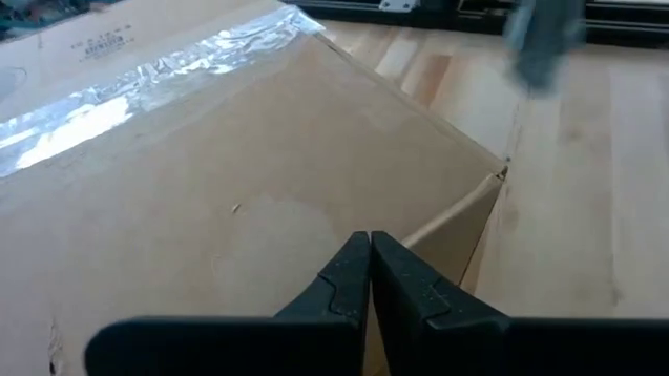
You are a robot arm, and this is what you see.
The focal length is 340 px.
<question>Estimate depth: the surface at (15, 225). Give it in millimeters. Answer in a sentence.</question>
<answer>The range from the camera to the surface at (15, 225) is 135 millimeters.</answer>
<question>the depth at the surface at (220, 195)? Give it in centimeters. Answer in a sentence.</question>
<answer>The surface at (220, 195) sits 13.5 centimeters from the camera.</answer>
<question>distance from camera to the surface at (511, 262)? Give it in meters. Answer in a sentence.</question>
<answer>The surface at (511, 262) appears at a camera distance of 0.249 meters.</answer>
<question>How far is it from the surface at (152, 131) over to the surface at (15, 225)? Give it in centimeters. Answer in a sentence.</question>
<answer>The actual distance between the surface at (152, 131) and the surface at (15, 225) is close to 6.4 centimeters.</answer>
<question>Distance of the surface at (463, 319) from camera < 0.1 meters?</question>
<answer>Yes</answer>
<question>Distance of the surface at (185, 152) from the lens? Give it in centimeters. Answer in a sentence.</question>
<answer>Measured from the camera, the surface at (185, 152) is 15.0 centimeters away.</answer>
